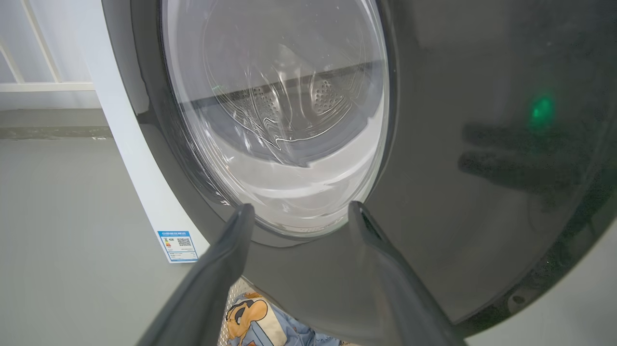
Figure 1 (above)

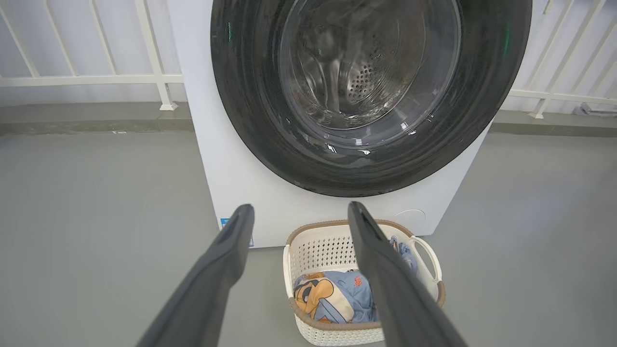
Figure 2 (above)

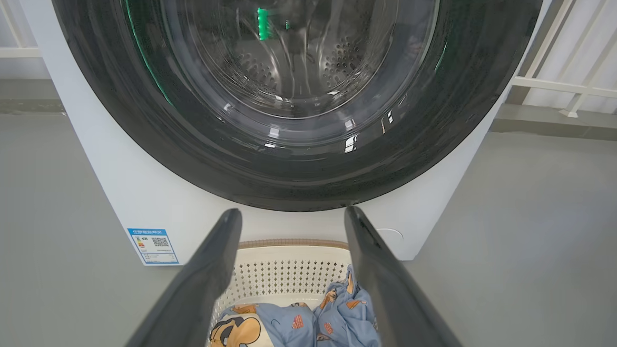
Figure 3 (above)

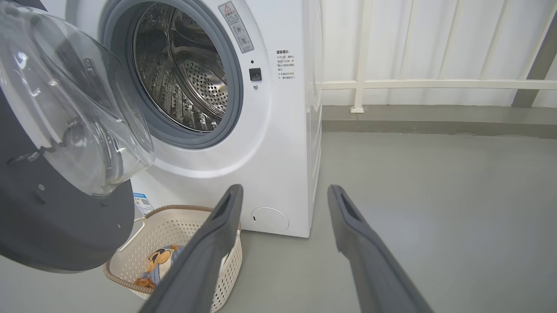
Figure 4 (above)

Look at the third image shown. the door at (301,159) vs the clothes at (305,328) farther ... The clothes.
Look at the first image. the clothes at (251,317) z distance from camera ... 0.437 m.
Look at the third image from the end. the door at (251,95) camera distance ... 0.363 m.
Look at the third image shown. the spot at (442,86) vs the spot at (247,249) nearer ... The spot at (442,86).
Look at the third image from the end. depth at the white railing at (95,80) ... 1.063 m.
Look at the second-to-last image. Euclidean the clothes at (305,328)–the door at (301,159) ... 0.273 m.
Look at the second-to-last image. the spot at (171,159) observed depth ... 0.329 m.
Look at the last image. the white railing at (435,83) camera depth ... 1.017 m.
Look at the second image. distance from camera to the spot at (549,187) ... 0.906 m.
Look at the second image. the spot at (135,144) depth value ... 1.041 m.
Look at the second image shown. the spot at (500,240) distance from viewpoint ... 0.675 m.
